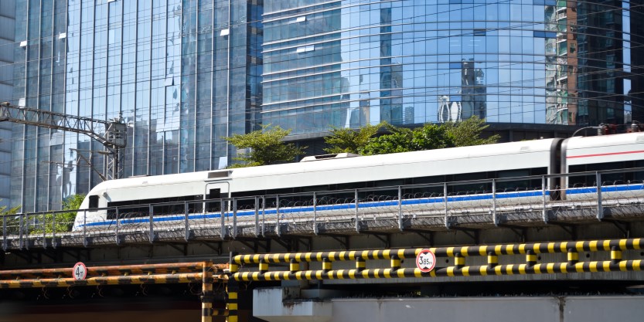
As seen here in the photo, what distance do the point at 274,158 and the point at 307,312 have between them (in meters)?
45.4

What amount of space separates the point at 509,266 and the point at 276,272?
26.3ft

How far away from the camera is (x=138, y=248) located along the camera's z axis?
123ft

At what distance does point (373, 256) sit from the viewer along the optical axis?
2853 cm

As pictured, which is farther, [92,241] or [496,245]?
[92,241]

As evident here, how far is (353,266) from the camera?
31.5m

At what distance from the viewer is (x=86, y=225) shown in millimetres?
40344

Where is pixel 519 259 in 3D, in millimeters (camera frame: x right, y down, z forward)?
(5772, 2898, 28016)

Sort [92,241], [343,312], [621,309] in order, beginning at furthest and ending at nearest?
[92,241] → [343,312] → [621,309]

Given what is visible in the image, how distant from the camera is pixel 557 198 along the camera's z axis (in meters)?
31.3

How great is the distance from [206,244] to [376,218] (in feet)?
27.0

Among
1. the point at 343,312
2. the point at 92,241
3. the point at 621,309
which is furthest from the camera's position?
the point at 92,241

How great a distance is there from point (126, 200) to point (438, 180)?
17.2m

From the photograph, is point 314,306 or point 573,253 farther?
point 314,306

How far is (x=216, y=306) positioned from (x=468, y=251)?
11.2m

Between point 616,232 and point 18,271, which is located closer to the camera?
point 616,232

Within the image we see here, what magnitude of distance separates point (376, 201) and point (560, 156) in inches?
269

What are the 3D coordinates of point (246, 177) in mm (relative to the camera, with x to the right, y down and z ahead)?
(-3266, 700, 41250)

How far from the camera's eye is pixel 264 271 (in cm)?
3122

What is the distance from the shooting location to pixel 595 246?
24.6 metres

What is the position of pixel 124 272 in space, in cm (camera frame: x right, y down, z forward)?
(-727, 412, 3516)

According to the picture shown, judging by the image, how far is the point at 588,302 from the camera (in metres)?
25.5

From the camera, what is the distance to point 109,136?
58.2 metres
